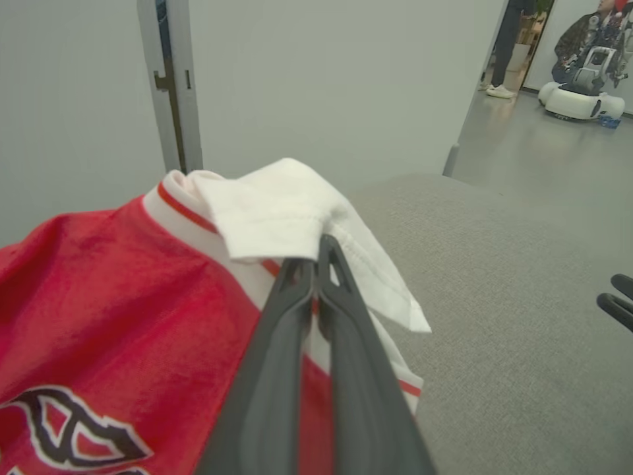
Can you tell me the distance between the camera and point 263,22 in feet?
2.063

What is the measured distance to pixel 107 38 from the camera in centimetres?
49.5

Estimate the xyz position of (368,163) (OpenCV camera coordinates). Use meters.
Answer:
(0.165, -0.239, 1.033)

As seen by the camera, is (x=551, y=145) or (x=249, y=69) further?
(x=551, y=145)

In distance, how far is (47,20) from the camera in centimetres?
43.8

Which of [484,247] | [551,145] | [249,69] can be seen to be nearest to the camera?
[484,247]

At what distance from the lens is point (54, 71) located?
1.561 ft

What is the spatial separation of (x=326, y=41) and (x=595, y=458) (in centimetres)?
81.6

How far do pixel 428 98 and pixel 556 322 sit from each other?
2.872 ft

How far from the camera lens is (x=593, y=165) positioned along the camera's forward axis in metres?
2.107

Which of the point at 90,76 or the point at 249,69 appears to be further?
the point at 249,69

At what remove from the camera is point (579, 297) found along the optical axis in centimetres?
39.4

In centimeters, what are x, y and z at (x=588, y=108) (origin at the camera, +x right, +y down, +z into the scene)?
(224.0, -106.2, 261.7)

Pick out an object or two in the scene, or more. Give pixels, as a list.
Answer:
- garment (82, 310)

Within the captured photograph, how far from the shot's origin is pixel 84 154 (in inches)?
22.11

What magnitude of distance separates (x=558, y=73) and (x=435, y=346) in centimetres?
363.4

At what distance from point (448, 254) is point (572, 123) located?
133.45 inches

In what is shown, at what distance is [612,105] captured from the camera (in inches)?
103.34
